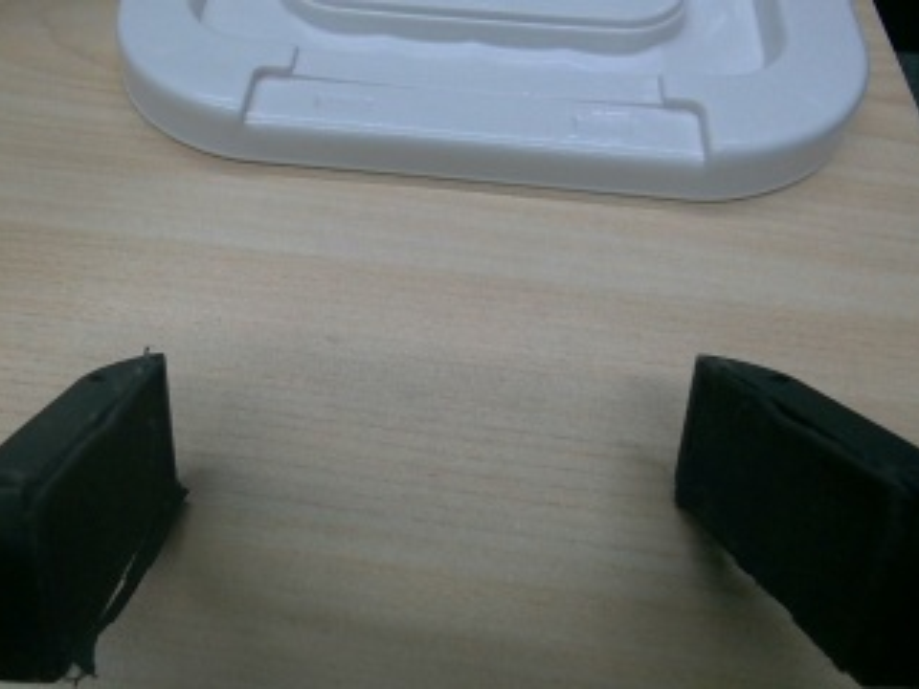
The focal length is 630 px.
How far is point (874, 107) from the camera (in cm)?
14.2
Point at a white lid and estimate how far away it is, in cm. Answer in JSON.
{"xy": [682, 99], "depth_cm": 12.5}
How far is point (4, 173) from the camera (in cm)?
13.4
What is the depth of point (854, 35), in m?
0.13
